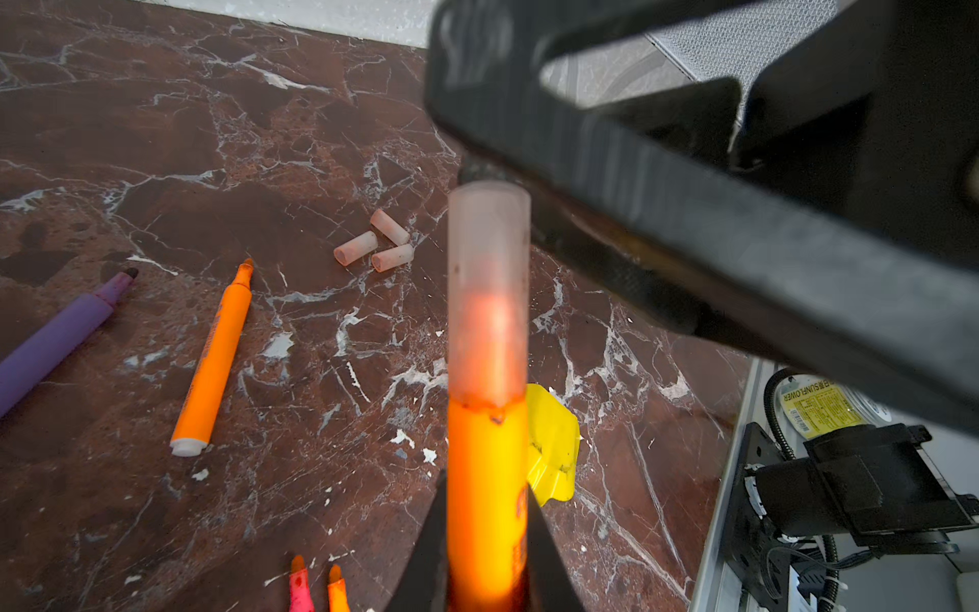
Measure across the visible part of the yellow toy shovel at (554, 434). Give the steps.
Physical span ≈ 8.4 cm
Edge pixels: (554, 394), (554, 499)
Span in pixels = 499 − 394 = 105 px
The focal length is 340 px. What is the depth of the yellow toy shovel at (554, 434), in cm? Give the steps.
Depth = focal length × physical span ÷ span in pixels = 340 × 8.4 ÷ 105 = 27.2 cm
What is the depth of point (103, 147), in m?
0.245
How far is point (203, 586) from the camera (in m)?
0.163
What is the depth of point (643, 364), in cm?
41.5
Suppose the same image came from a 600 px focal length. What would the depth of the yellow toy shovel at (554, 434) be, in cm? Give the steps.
Depth = focal length × physical span ÷ span in pixels = 600 × 8.4 ÷ 105 = 48.0 cm
